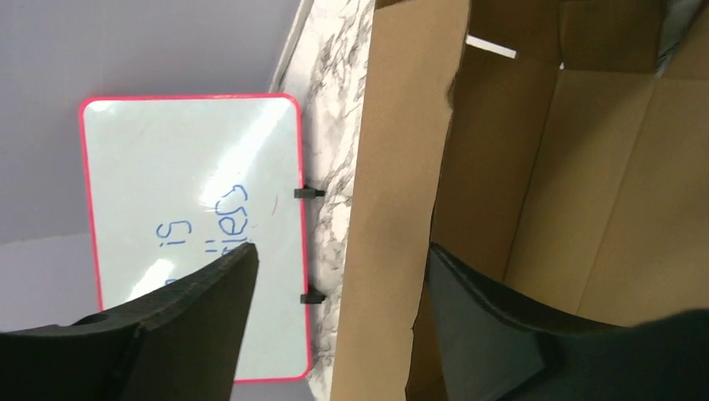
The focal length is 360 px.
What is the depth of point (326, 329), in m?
0.536
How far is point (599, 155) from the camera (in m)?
0.257
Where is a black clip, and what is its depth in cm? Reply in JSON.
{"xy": [313, 298], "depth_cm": 51.2}
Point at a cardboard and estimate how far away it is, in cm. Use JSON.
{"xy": [559, 167], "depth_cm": 27.7}
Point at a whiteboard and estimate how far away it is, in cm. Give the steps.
Pixel: (193, 159)
Endpoints: (94, 243), (304, 234)
Apparent size = √((304 - 94)² + (243 - 234)²) = 210 px
Physical size ≈ 29.3 cm
Depth = focal length · physical size / apparent size = 360 · 29.3 / 210 = 50.2 cm
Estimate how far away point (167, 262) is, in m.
0.511
